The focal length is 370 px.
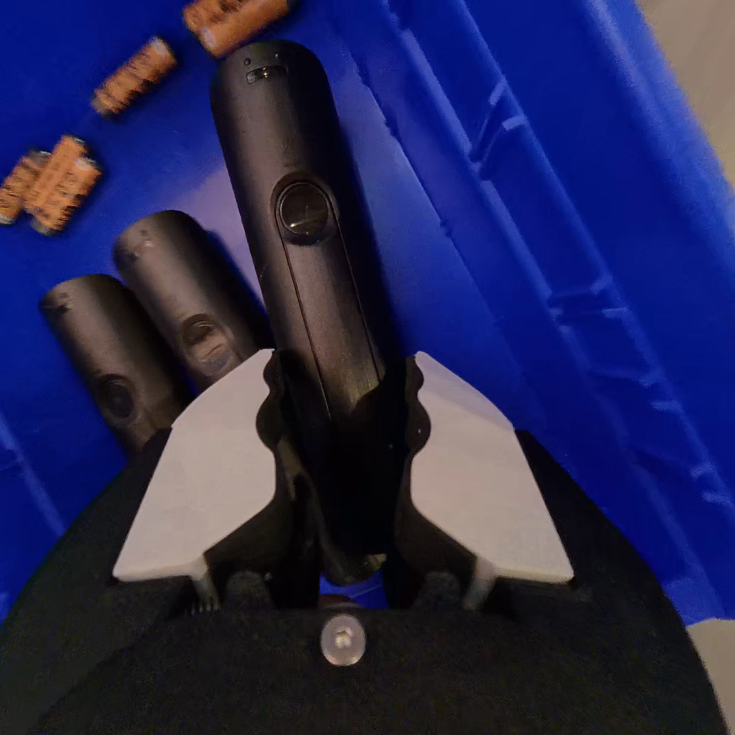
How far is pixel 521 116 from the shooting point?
8.4 centimetres

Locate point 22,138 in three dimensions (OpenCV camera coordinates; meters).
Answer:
(-0.159, -0.104, 0.164)

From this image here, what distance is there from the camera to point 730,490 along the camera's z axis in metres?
0.084

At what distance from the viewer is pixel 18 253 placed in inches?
7.04

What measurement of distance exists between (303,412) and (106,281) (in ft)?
0.377

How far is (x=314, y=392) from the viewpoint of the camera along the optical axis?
128 mm

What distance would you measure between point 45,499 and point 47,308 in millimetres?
84

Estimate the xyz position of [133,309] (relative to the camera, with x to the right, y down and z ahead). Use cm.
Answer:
(-10.9, -2.6, 16.6)

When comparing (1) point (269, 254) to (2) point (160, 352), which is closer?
(1) point (269, 254)

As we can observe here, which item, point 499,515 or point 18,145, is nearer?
point 499,515

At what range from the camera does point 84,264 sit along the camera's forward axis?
0.179m

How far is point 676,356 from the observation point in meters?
0.079

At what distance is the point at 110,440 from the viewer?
0.562 feet

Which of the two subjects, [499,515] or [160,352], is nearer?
[499,515]

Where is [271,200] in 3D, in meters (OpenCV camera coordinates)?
(-0.033, -0.055, 0.124)

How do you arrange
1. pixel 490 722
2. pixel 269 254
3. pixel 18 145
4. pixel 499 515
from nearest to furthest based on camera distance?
pixel 490 722
pixel 499 515
pixel 269 254
pixel 18 145

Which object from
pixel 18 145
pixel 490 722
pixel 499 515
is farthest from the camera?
pixel 18 145

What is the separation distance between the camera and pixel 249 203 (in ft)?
0.419

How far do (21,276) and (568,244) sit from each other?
0.767ft

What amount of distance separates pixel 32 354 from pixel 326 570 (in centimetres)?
16.2

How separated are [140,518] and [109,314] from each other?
0.427 ft

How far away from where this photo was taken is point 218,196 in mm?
170
